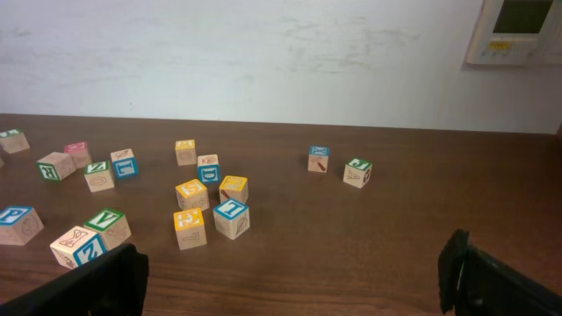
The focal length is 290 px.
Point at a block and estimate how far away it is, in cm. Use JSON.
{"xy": [20, 220], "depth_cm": 31.0}
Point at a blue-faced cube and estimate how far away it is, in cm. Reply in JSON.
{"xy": [126, 168], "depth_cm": 42.9}
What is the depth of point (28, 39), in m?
0.565
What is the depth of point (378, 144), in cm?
55.0
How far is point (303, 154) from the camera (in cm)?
51.1
